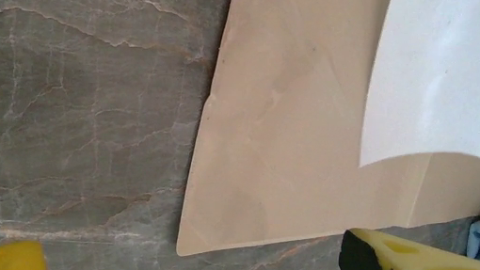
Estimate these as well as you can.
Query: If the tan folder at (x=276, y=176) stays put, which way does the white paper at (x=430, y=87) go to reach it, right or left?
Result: left
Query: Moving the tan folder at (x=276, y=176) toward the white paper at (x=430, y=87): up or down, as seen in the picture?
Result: up
